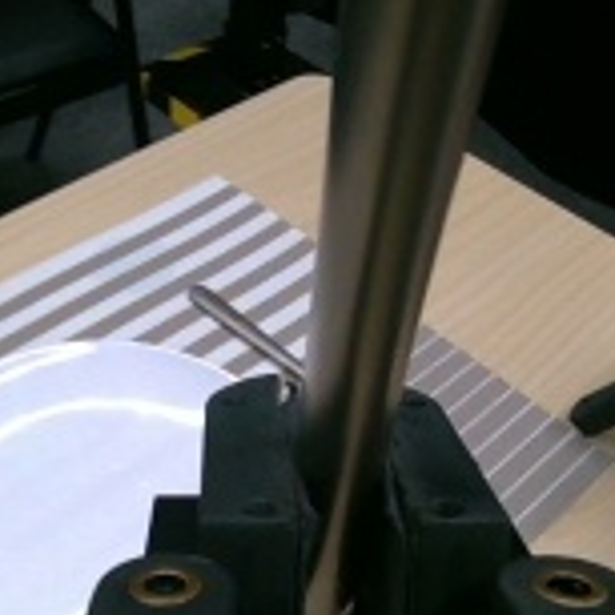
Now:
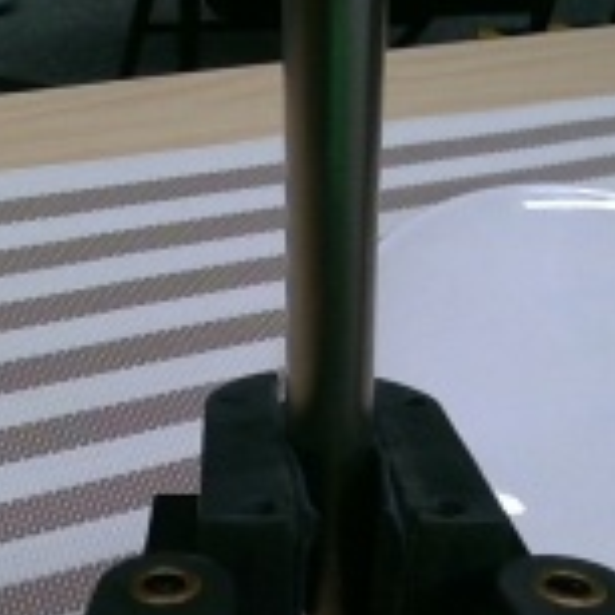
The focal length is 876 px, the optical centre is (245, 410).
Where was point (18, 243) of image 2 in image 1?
out of view
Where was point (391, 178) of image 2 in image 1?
out of view
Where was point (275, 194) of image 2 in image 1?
out of view
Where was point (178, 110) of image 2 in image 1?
out of view
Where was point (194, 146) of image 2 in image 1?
out of view
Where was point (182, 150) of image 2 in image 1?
out of view
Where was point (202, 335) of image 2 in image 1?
out of view
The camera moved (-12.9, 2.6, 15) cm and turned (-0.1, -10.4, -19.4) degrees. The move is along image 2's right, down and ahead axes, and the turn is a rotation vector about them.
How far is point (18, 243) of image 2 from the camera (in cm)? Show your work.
Match in image 1: out of view, so can't triangulate
Depth: about 27.6 cm
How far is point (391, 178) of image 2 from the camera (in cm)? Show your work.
Match in image 1: out of view, so can't triangulate
Depth: about 31.8 cm
